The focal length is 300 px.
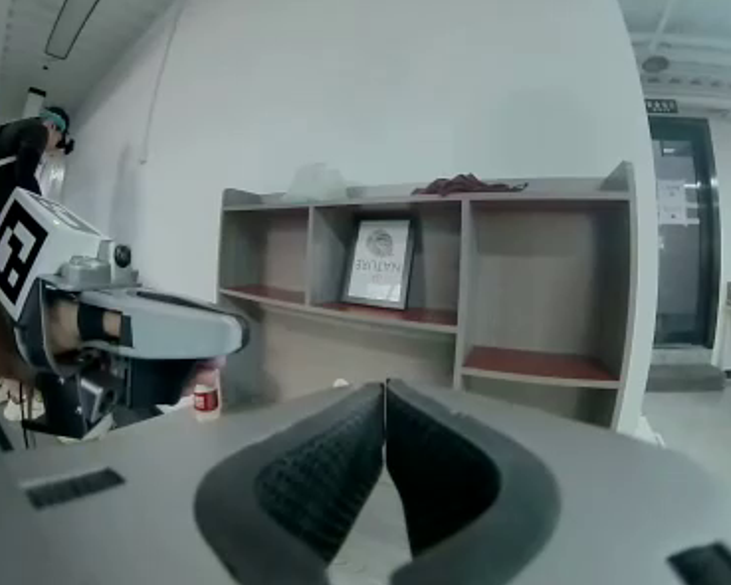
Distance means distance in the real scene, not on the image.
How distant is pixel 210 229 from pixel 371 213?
65.6 centimetres

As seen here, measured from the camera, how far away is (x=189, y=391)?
0.215 m

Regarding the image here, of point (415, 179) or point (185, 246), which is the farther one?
point (185, 246)

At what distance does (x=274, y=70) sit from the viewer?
794 mm

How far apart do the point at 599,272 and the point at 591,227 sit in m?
0.085

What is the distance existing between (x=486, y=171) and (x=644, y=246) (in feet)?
1.103

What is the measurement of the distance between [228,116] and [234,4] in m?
0.640

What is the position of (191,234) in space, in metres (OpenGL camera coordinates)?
(-0.670, 0.201, -1.047)

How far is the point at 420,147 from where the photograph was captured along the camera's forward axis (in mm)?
592

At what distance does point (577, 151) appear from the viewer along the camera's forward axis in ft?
1.449

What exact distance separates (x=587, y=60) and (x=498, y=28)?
21.3 centimetres

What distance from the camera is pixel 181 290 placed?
110.6 cm

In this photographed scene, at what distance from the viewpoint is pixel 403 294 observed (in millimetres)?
597

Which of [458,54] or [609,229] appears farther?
[458,54]

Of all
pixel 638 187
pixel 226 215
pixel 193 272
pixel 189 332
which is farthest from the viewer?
pixel 193 272

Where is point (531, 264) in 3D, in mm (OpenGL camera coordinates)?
(313, 45, -512)

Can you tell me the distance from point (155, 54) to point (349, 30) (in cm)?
164.0

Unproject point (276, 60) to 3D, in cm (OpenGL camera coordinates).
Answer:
(-31.1, 75.2, -78.8)

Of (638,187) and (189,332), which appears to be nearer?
(189,332)

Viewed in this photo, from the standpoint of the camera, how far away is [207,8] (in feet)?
3.365

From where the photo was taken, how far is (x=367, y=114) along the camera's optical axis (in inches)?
25.45

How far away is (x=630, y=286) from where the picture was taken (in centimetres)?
33.6

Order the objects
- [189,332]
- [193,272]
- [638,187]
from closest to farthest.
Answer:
[189,332], [638,187], [193,272]
